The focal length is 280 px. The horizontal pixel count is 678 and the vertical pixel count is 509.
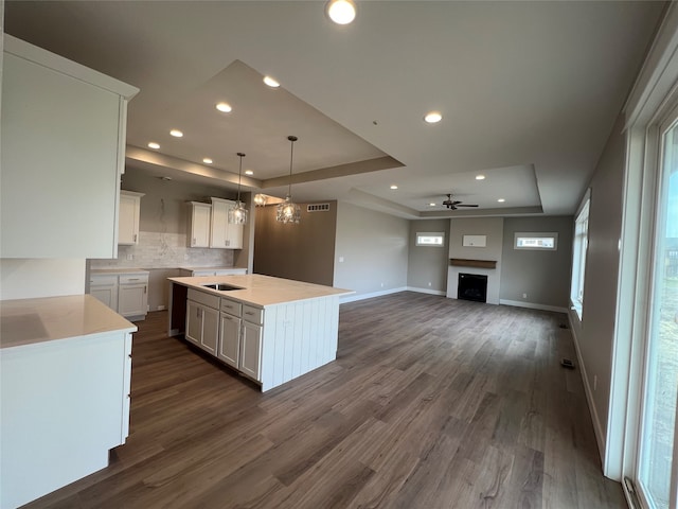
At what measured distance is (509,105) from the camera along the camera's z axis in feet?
7.07

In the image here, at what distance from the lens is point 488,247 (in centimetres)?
812

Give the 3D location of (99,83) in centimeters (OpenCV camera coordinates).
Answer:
(-138, -99, 162)

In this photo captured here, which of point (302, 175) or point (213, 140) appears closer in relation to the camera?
point (213, 140)

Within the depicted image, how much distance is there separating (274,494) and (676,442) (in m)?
1.95

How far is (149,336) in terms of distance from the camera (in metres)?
4.05

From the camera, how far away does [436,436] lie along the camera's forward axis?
2.21m

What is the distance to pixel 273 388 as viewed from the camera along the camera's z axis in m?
2.78

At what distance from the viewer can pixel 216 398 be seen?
2.57 meters

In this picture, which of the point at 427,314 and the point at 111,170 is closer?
the point at 111,170

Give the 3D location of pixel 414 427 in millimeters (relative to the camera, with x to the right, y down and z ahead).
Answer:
(619, 1415, 2299)

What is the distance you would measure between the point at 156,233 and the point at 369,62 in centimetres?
523

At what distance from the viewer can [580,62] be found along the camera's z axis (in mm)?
1647

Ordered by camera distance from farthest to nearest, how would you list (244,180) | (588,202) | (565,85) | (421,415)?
(244,180) > (588,202) > (421,415) > (565,85)

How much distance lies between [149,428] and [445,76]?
3.26 meters

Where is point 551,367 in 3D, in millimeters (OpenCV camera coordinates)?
(2779, 1476, 3682)

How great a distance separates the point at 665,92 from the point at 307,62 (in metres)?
1.97

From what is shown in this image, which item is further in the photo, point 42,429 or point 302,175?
point 302,175

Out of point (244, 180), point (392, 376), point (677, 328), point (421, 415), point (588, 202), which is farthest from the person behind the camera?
point (244, 180)

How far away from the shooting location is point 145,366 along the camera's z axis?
10.2 feet

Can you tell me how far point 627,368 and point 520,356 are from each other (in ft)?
7.97

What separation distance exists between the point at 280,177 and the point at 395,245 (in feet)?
16.3

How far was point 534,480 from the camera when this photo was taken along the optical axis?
1816 millimetres
